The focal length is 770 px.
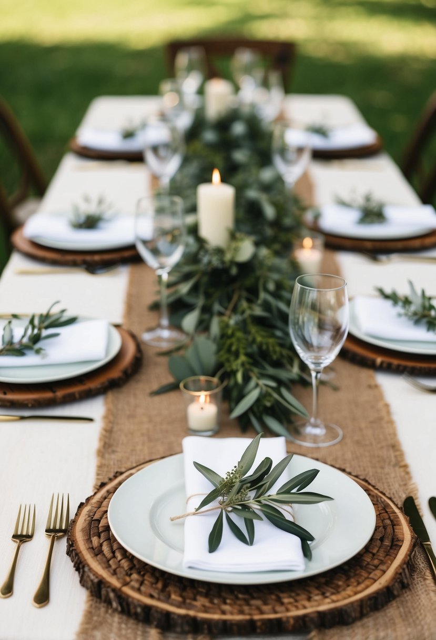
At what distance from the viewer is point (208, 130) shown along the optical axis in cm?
261

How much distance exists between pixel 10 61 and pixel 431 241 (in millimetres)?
7143

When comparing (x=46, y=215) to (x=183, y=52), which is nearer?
(x=46, y=215)

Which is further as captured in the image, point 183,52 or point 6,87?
point 6,87

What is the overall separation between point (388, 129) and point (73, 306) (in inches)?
201

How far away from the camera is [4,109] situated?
114 inches

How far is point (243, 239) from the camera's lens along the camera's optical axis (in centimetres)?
150

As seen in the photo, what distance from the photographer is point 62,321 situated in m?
1.31

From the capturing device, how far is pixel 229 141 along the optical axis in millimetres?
2535

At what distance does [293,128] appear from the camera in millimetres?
1968

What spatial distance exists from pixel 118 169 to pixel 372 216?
95 centimetres

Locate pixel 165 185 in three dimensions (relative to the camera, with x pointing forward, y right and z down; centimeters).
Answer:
(217, -15, -38)

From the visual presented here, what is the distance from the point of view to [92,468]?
3.38 feet

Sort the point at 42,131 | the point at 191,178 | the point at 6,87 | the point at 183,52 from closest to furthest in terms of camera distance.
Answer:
the point at 191,178, the point at 183,52, the point at 42,131, the point at 6,87

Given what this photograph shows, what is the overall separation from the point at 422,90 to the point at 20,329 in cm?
678

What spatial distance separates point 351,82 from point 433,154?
2422mm

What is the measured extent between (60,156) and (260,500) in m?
4.97

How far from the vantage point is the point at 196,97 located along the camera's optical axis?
118 inches

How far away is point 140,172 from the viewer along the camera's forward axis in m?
2.49

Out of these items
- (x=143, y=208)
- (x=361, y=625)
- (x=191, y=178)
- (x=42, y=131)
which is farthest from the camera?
(x=42, y=131)

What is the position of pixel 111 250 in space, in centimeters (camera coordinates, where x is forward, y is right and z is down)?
(177, -24, -16)

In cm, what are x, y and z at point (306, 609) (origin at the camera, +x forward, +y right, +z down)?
(74, 9, 28)
